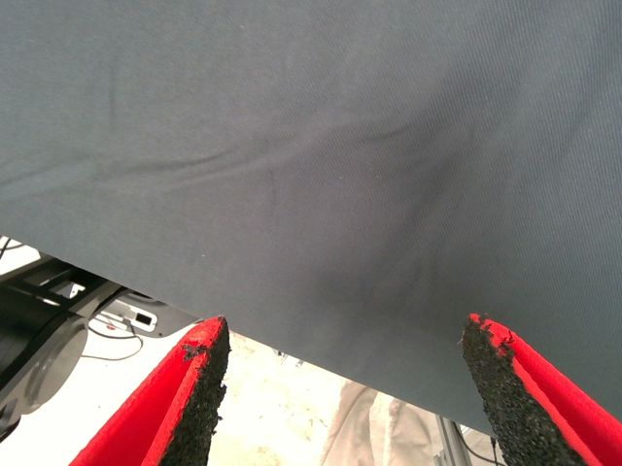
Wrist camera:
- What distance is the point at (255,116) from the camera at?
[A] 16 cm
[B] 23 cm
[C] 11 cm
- A
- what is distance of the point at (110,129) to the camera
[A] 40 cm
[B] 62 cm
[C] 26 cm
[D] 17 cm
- D
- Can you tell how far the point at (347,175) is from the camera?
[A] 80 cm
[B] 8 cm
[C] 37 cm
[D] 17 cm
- D
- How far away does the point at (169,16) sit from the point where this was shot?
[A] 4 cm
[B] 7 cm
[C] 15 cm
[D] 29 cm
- C
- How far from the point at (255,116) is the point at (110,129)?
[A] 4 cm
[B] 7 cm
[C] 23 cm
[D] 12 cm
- B
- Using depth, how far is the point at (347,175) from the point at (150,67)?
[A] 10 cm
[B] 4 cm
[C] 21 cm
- A
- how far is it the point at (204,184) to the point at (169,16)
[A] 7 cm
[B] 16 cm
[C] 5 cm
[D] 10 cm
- A
